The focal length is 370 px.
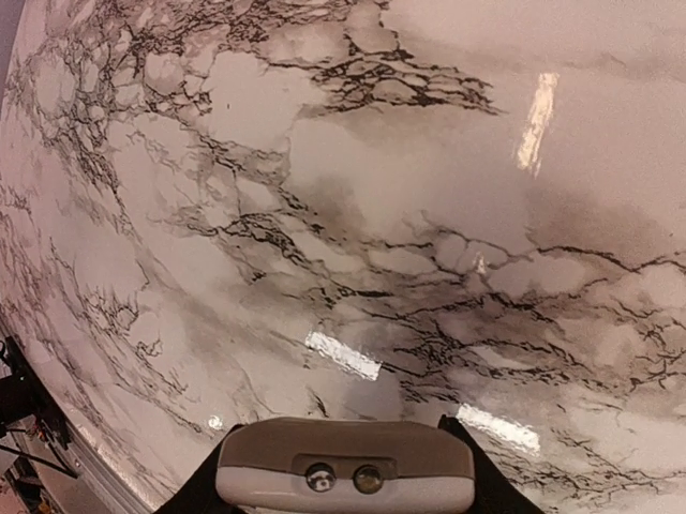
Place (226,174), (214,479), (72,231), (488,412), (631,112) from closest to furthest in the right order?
(214,479) → (631,112) → (488,412) → (226,174) → (72,231)

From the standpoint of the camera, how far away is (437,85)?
0.368 ft

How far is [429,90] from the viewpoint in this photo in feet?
0.37

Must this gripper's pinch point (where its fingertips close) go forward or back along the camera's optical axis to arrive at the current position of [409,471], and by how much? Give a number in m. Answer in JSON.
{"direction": "back", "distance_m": 0.040}

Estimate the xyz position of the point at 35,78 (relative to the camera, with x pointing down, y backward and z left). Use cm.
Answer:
(-17.4, -25.3, 29.5)

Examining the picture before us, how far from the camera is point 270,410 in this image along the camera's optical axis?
16.8cm

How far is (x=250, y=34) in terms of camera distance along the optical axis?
140 mm

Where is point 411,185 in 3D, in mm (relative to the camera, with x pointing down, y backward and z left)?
(-23, -123, -26)

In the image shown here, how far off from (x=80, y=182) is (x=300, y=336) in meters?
0.20

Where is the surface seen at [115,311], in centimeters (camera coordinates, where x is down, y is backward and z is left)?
(3.9, -21.9, 14.9)

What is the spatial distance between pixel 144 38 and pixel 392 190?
0.574 feet

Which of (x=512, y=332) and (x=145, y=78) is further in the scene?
(x=145, y=78)

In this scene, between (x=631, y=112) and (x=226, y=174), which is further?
(x=226, y=174)

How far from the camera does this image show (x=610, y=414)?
0.330 feet

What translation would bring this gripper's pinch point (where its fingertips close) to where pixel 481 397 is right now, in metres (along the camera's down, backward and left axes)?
(0.002, -0.028, -0.052)

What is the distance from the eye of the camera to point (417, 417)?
0.14 m

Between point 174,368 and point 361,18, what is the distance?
204 millimetres

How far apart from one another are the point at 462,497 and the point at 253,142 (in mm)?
142

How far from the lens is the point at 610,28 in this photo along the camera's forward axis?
3.22 inches

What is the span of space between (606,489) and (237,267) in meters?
0.19

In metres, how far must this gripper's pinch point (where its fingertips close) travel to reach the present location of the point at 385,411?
0.05

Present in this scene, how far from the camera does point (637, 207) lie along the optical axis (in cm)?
9.0

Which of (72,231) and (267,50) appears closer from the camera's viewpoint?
(267,50)

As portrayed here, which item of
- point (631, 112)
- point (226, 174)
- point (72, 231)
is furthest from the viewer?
point (72, 231)

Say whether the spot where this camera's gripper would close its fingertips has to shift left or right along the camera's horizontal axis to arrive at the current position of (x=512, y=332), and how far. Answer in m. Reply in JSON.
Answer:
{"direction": "right", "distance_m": 0.059}

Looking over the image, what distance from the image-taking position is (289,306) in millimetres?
152

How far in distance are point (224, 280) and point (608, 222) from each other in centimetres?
15.7
